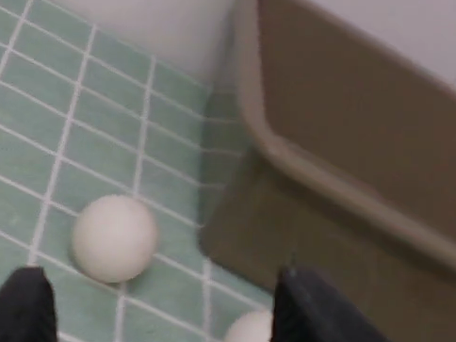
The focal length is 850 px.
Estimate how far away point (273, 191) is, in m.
0.415
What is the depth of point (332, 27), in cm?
58.1
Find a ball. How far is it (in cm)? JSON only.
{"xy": [115, 234], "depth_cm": 38.3}
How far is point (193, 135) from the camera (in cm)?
55.8
